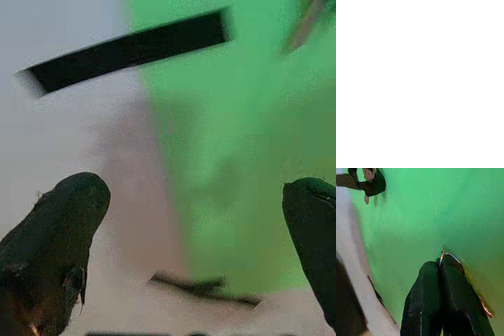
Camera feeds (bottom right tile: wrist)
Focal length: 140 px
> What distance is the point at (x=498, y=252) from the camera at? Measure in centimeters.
7.1
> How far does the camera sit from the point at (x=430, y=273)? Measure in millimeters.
76
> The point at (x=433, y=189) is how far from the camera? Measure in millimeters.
88
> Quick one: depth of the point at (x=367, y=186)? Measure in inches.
5.1
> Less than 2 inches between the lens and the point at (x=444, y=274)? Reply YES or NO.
NO
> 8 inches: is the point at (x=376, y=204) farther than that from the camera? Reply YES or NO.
NO
